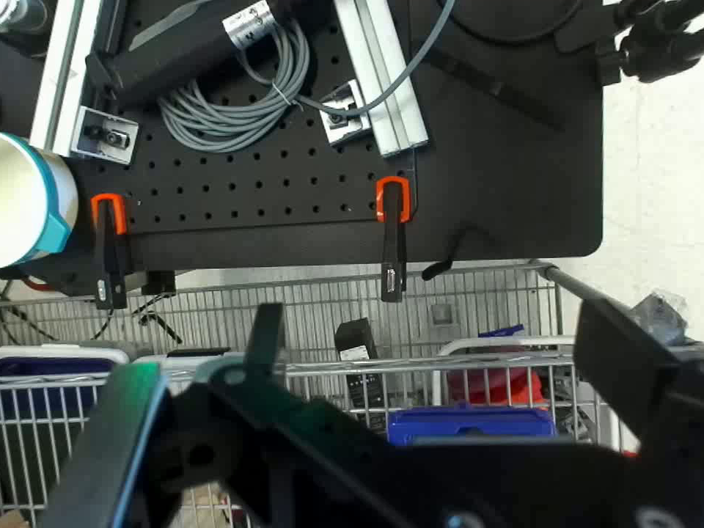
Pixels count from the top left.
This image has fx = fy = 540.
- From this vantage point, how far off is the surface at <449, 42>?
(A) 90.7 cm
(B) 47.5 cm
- B
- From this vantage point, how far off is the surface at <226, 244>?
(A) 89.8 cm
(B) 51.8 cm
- B
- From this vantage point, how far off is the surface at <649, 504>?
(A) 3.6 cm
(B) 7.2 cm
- B
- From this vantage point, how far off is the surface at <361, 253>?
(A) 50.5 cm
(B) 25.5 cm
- A
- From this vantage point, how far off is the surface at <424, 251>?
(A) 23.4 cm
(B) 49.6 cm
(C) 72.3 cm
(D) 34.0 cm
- B
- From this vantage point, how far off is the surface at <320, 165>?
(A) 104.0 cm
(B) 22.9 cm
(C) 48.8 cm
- C
